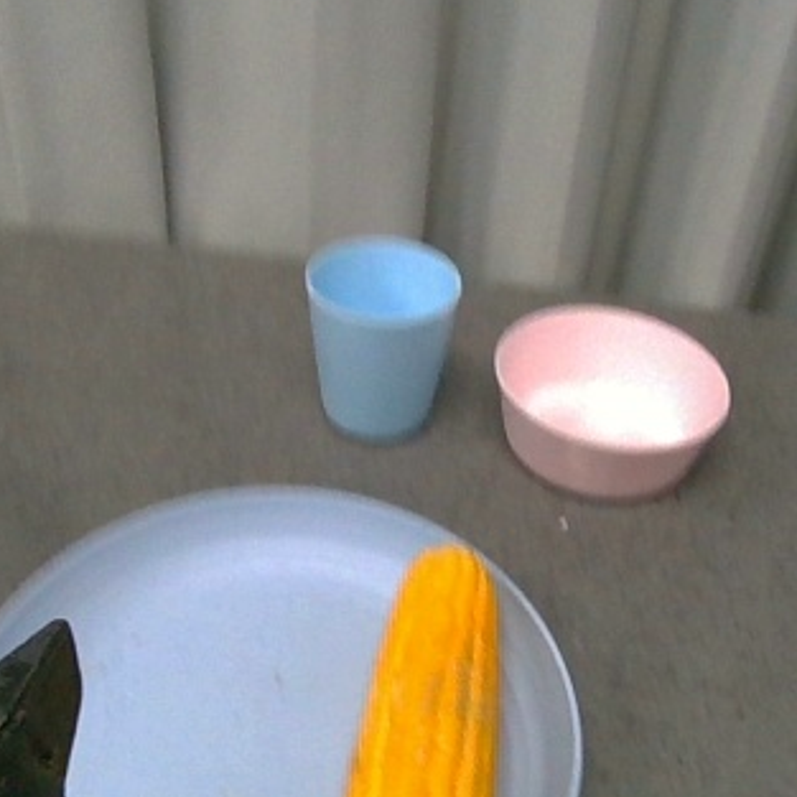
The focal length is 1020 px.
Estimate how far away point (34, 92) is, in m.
0.636
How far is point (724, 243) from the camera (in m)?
0.658
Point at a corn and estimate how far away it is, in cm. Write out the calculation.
Pixel: (418, 752)
Edges: (356, 750), (498, 764)
Span in pixels = sqrt((498 - 356)**2 + (764 - 750)**2) = 143 px
Real span ~ 4.8 cm
Depth = focal length * real span / span in pixels = 1020 * 4.8 / 143 = 34.2 cm
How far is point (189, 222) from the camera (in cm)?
70.2
